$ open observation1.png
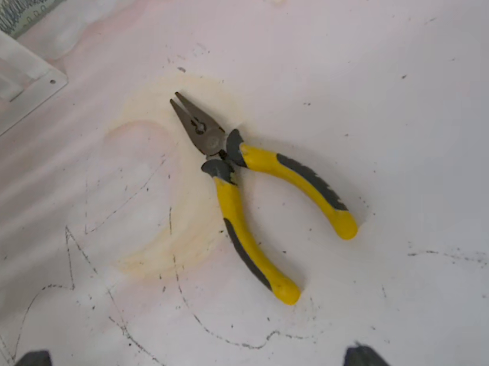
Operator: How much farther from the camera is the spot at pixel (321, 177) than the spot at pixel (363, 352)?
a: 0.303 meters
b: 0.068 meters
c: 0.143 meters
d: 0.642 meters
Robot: c
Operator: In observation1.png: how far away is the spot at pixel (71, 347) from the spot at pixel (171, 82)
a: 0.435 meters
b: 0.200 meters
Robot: b
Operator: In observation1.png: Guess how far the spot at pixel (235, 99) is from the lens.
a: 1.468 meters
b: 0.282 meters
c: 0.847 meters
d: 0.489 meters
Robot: b
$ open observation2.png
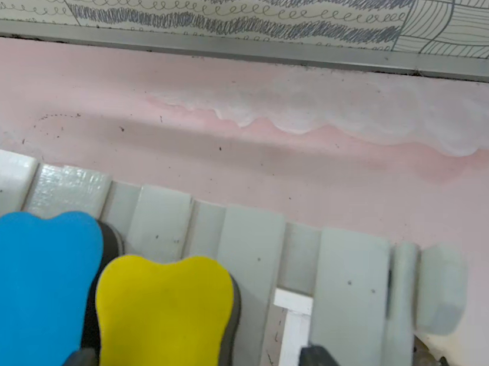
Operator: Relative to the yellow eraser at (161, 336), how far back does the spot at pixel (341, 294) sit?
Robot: 0.022 meters.
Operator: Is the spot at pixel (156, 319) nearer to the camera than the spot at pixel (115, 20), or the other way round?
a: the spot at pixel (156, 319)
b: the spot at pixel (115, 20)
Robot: a
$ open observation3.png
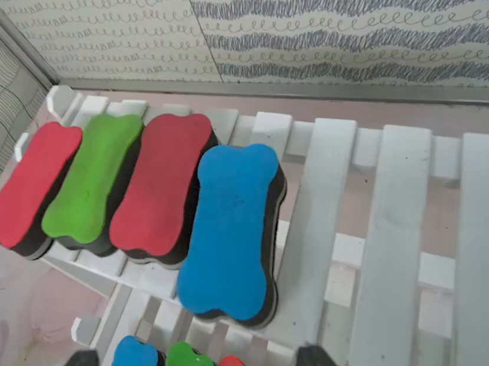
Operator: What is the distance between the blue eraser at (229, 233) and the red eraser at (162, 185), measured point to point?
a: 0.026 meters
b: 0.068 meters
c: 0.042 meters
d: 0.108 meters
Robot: c
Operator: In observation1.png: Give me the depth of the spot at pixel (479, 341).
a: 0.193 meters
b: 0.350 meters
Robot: a
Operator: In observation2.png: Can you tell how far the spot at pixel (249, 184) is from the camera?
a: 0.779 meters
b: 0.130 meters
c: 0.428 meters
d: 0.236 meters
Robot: c
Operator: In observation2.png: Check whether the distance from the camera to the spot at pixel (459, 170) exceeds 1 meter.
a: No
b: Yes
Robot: a
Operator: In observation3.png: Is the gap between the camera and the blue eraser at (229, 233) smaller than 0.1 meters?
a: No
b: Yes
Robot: a
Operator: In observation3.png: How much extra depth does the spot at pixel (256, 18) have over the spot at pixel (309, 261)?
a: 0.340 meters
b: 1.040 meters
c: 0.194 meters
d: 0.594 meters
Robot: a
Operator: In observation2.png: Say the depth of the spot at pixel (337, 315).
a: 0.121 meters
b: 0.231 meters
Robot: a
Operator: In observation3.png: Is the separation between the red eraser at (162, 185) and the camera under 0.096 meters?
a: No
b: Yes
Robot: a
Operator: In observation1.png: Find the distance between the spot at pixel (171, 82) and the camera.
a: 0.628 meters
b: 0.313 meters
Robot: b
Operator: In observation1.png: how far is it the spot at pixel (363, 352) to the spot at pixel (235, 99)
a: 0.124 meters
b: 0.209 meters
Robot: b
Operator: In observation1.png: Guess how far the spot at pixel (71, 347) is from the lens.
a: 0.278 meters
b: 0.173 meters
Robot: a
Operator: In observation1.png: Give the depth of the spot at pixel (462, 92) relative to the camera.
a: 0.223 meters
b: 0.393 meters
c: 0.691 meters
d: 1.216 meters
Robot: a
